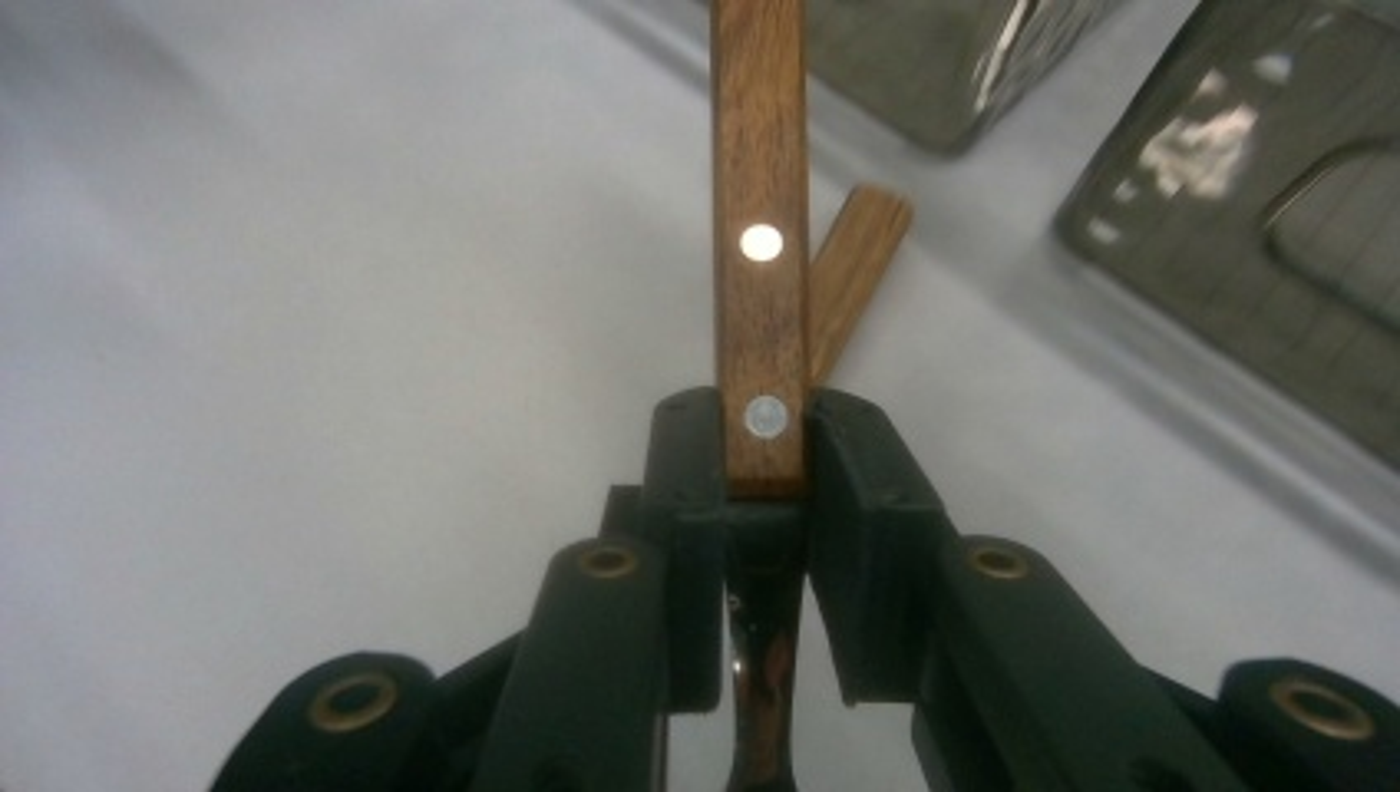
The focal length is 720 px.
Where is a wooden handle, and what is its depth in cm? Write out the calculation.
Location: (751, 196)
Edges: (714, 249), (807, 248)
Size in the image = √((807 - 714)² + (249 - 248)²) = 93 px
True size ≈ 1.2 cm
Depth = focal length × true size / size in the image = 720 × 1.2 / 93 = 9.3 cm
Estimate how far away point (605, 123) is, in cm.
19.9
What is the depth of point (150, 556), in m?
0.15
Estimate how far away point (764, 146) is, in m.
0.10
